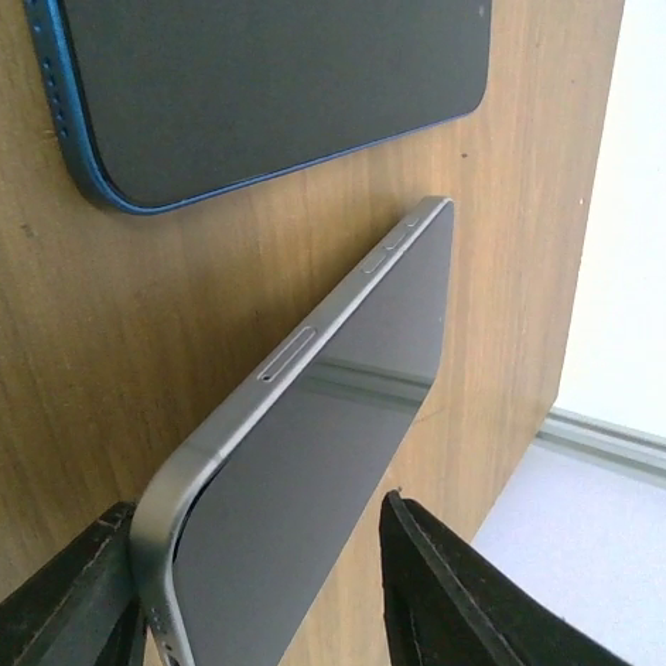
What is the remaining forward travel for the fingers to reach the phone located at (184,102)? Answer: Around 2.8 cm.
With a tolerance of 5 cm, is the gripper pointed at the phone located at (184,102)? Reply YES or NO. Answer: NO.
